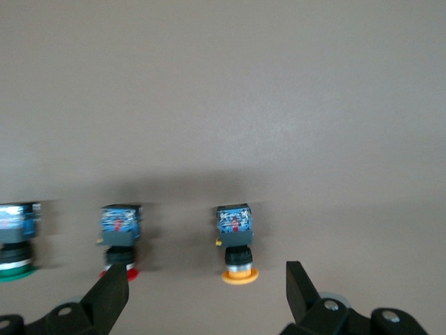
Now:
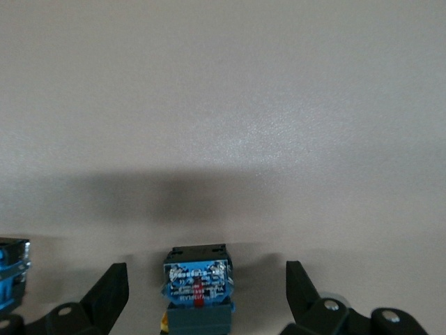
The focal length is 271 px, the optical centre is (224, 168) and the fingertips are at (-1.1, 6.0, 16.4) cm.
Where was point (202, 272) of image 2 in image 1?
[236, 214]
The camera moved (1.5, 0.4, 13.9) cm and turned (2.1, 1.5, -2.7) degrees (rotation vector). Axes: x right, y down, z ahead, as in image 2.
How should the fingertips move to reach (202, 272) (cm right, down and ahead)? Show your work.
In image 1: (236, 214)
Lens distortion: small
Without the rotation = (236, 214) rotated by (-2.1, -1.5, 2.7) degrees = (227, 225)
Shift in y = 225 - 272 = -47 px
Pixels from centre = 225 - 168 = 57 px
Depth = (focal length * move down - pixels from centre * move ahead) / shift = (271 * 0.4 - 57 * 13.9) / (-47) = (108.4 - 792.3) / (-47) = -683.9 / (-47) = 14.6 cm
Right of the camera = (x - centre x) * depth / focal length = (202 - 224) * 14.6 / 271 = -1.2 cm
Down from the camera = (y - centre y) * depth / focal length = (272 - 168) * 14.6 / 271 = 5.6 cm
From the fingertips = (right, down, depth) - fingertips = (-1.2, 5.6, 14.6) - (-1.1, 6.0, 16.4) = (-0.1, -0.4, -1.8) cm
Between the fingers? yes
